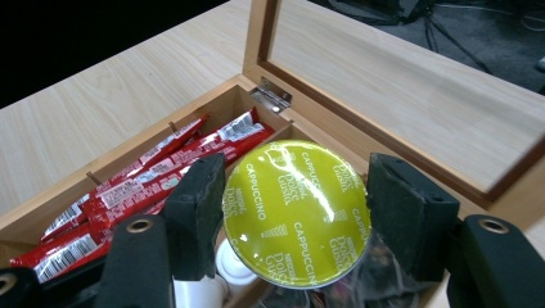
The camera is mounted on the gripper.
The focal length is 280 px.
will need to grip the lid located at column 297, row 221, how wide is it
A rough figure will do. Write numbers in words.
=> five centimetres
